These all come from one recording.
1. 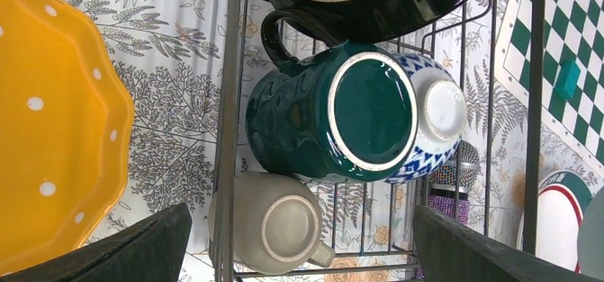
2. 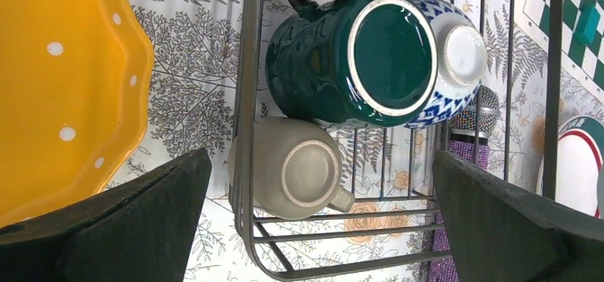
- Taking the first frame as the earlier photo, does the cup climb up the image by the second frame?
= yes
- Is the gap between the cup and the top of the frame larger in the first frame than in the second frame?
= yes
